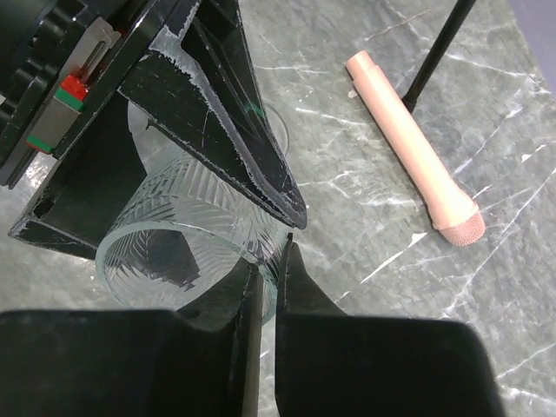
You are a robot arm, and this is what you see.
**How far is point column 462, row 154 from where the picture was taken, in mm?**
410 millimetres

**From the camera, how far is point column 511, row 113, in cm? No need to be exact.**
43 centimetres

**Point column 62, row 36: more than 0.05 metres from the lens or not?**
Yes

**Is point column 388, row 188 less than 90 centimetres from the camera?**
Yes

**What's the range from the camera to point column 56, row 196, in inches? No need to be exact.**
6 inches

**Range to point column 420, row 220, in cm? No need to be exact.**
39 centimetres

